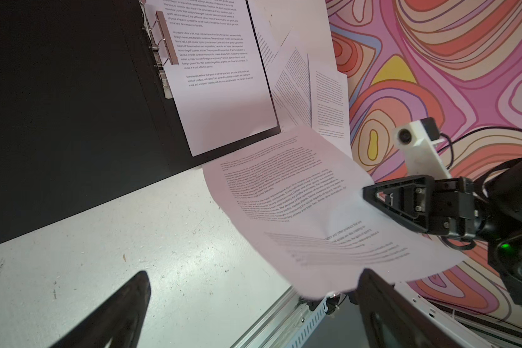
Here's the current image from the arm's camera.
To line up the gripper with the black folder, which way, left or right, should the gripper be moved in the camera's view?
left
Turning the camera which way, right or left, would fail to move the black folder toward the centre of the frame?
right
